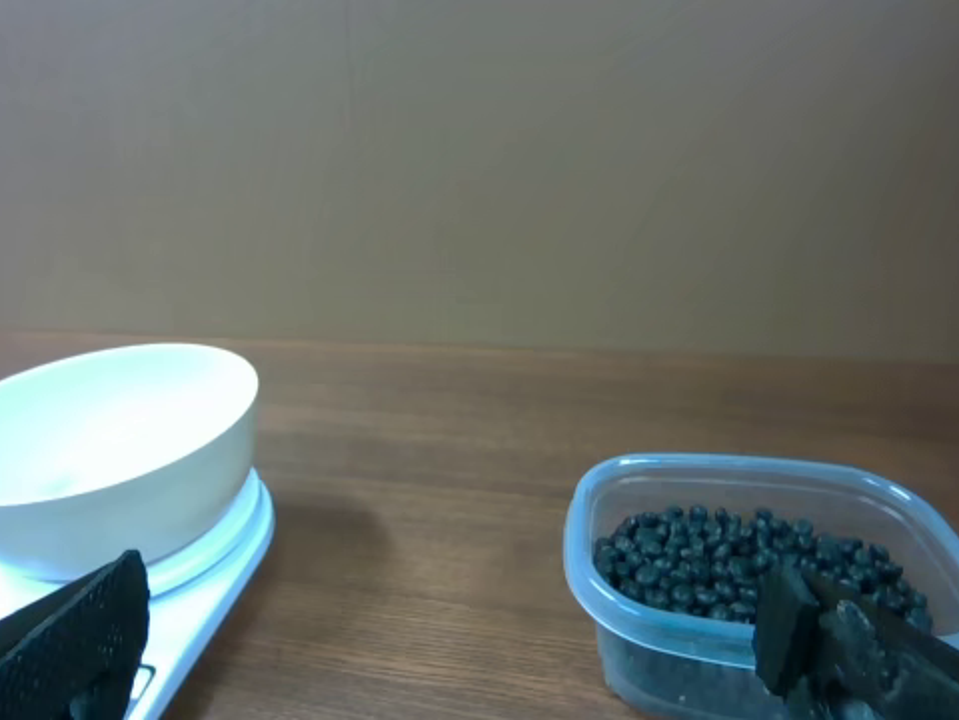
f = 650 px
How far forward along the approach axis does the scale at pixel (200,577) sit relative to the gripper's fingertips?
(1) 184 mm
(2) 311 mm
(3) 528 mm
(1)
is the gripper right of the scale
(1) No
(2) Yes
(2)
Does the bowl at pixel (80,463) appear on the right-hand side relative to the gripper?
(1) Yes
(2) No
(2)
